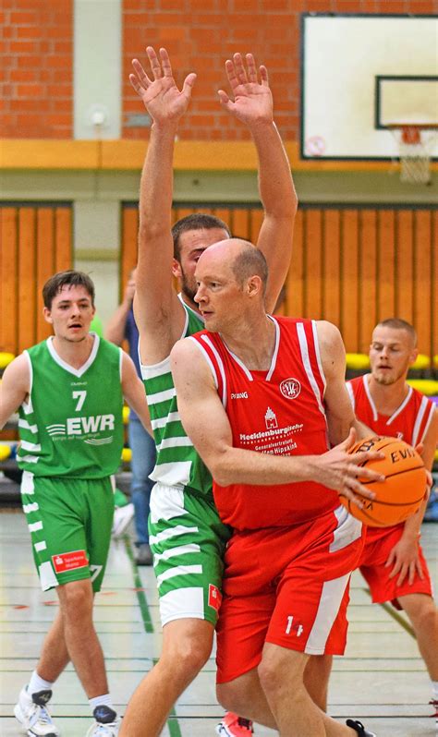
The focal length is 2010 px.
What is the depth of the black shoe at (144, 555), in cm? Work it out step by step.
Opposite edges: (143, 543), (143, 566)
True size across the view ≈ 17.5 cm
Size in the image = 566 − 543 = 23 px
Depth = focal length × true size ÷ size in the image = 2010 × 17.5 ÷ 23 = 1529.3 cm
